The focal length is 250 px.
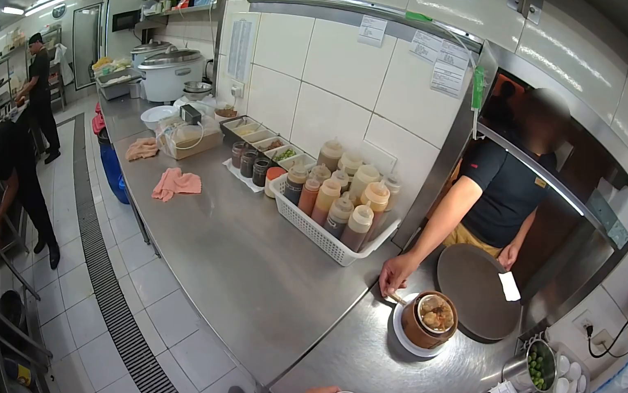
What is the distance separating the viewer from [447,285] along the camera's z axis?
72.7cm

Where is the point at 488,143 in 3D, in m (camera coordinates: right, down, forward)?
(0.558, -0.178, 0.656)

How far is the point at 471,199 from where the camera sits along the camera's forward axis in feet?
2.313

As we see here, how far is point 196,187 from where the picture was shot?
0.794m

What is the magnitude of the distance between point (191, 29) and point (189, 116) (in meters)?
1.543

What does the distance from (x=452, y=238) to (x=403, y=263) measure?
44.7 cm

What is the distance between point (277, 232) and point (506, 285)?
88.8 centimetres

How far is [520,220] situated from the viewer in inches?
30.47

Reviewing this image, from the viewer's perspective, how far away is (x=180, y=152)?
0.894 m

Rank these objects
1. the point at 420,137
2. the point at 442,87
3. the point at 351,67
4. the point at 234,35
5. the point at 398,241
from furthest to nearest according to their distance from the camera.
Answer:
1. the point at 234,35
2. the point at 398,241
3. the point at 351,67
4. the point at 420,137
5. the point at 442,87

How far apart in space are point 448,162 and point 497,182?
0.313 metres

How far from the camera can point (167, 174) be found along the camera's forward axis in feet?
2.534

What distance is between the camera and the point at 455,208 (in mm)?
687

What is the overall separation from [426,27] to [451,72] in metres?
0.137

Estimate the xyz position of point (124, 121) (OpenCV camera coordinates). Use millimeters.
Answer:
(-2137, -872, 2156)

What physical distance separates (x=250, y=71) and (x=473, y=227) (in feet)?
3.760

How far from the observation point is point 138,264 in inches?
53.13

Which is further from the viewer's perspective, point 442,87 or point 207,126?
point 207,126

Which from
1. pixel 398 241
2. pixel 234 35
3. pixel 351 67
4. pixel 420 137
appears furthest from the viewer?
pixel 234 35

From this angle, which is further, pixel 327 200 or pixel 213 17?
pixel 213 17

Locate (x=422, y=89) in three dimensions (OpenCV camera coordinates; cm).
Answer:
(27.9, -28.2, 57.2)

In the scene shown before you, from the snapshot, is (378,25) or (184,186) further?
(184,186)

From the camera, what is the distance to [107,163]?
4.615ft
